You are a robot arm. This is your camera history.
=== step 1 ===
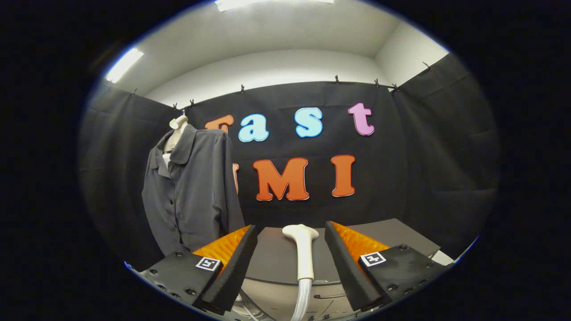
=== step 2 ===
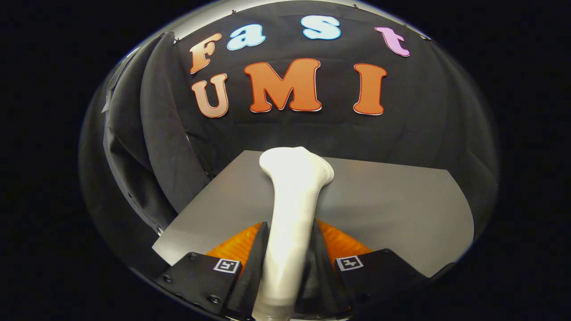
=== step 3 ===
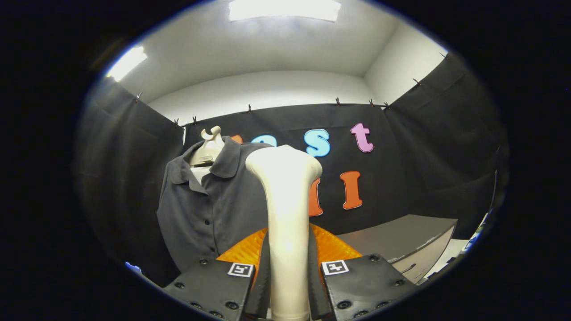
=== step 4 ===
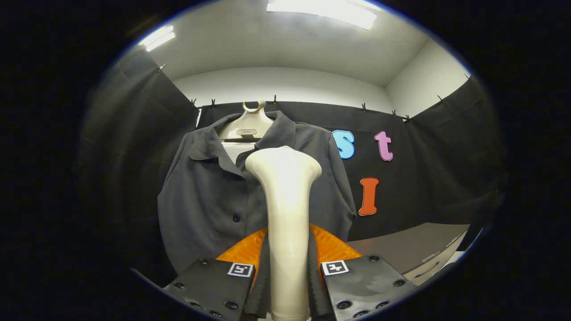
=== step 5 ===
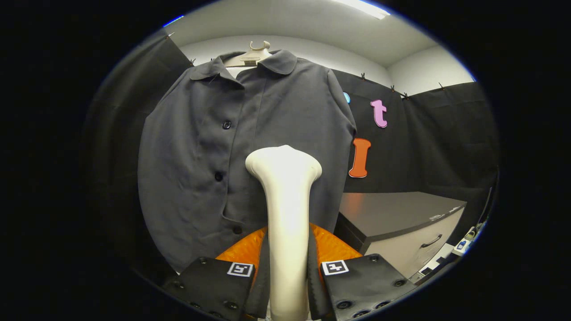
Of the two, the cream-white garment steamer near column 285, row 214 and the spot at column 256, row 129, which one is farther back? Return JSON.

{"value": "spot at column 256, row 129"}

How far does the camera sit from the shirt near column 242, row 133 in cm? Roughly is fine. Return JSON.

{"value_cm": 23}

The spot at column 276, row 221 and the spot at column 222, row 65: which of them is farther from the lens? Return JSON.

{"value": "spot at column 222, row 65"}

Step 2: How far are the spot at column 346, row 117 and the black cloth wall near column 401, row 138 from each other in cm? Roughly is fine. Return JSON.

{"value_cm": 38}

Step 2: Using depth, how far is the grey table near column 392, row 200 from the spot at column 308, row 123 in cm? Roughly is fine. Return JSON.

{"value_cm": 64}

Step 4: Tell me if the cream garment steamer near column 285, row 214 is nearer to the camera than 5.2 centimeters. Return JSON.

{"value": false}

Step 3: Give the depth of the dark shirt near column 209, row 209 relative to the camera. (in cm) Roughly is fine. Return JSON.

{"value_cm": 35}

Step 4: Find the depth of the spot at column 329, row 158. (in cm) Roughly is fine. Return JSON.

{"value_cm": 32}

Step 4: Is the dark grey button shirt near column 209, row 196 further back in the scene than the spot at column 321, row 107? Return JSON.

{"value": false}

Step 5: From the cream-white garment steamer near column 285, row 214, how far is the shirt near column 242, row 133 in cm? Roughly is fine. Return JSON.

{"value_cm": 18}

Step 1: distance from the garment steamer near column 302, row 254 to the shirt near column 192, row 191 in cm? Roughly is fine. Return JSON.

{"value_cm": 36}

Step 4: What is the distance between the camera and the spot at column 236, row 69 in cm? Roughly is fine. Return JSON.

{"value_cm": 204}

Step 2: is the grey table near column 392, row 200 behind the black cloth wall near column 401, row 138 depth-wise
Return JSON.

{"value": false}

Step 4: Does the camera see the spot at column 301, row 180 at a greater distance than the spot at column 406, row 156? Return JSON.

{"value": false}

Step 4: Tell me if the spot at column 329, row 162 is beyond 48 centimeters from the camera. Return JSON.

{"value": false}

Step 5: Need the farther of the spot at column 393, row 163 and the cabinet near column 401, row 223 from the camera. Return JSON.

{"value": "spot at column 393, row 163"}

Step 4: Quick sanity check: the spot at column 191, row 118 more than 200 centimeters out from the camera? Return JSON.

{"value": false}

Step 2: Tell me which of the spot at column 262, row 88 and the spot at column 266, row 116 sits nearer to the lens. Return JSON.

{"value": "spot at column 262, row 88"}

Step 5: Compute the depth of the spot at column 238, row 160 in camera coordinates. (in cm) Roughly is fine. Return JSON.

{"value_cm": 23}

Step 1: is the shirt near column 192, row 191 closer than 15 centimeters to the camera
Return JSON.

{"value": false}

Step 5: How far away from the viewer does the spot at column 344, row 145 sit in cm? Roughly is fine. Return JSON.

{"value_cm": 23}

